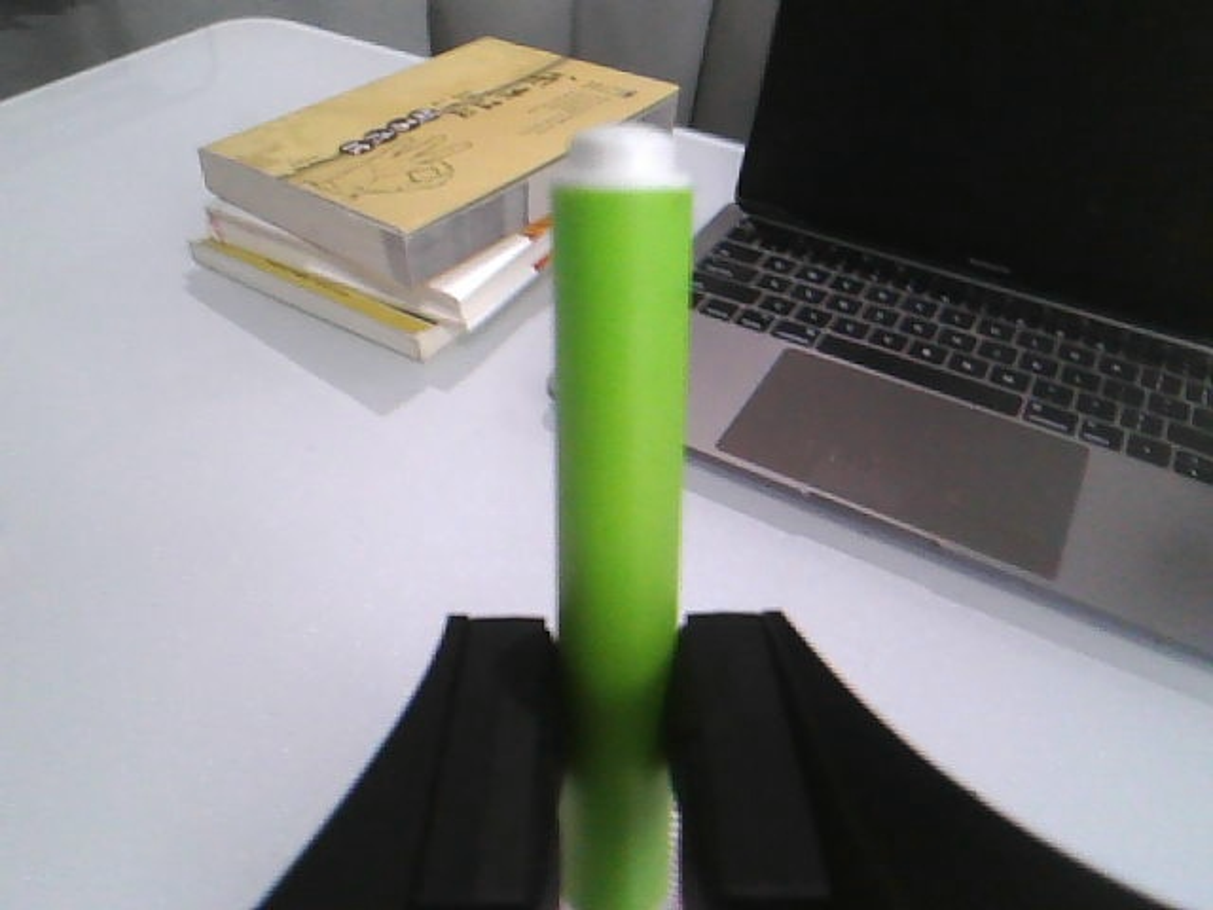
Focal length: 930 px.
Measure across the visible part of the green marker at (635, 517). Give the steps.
Real size ≈ 1.3 cm
Edge pixels: (560, 517), (679, 517)
Apparent size = 679 - 560 = 119 px
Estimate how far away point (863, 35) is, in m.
0.480
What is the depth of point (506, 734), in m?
0.091
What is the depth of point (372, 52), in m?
0.723
